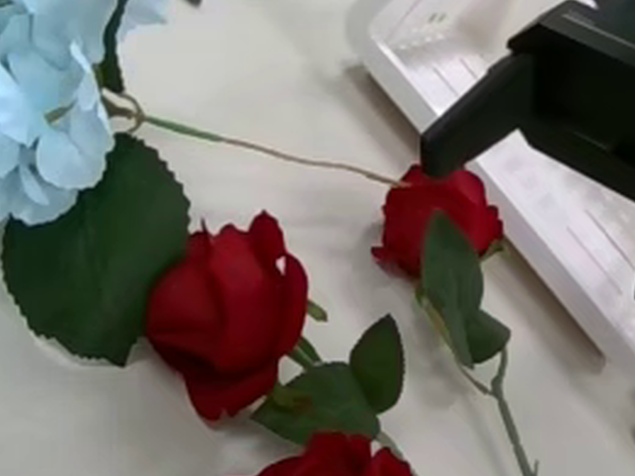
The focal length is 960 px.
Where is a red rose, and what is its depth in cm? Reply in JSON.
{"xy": [228, 318], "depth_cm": 41.6}
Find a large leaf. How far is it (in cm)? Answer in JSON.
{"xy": [91, 279], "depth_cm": 40.6}
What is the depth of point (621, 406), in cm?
72.9
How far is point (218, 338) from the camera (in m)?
0.422
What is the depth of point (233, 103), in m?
0.609
